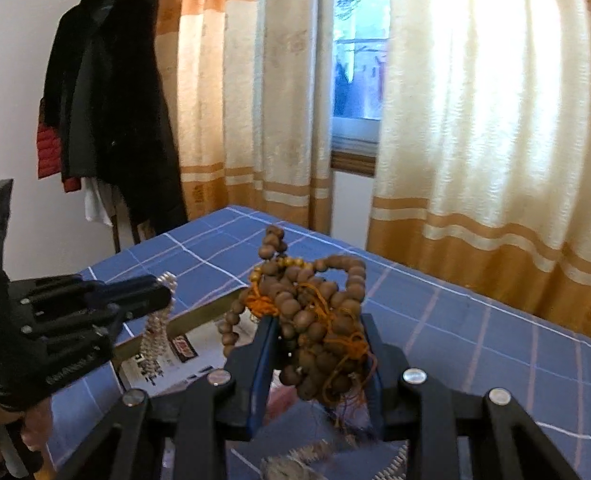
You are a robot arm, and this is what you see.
Compute the depth of the point at 74,202 in camera coordinates.
A. 88.4 inches
B. 41.6 inches
C. 188.1 inches
B. 41.6 inches
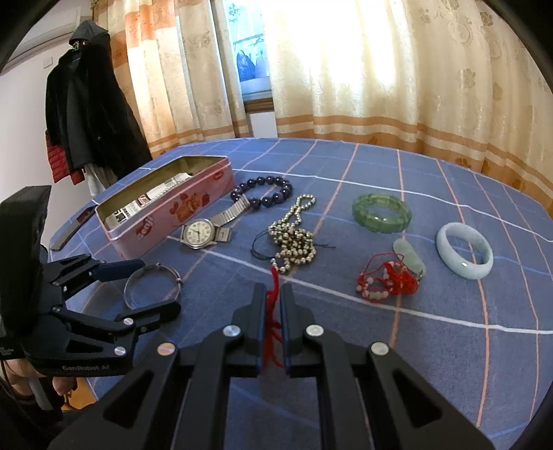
Compute the depth of the point at 384,195 in camera coordinates.
A. 8.8 inches
B. 5.0 inches
C. 2.8 inches
A. 8.8 inches
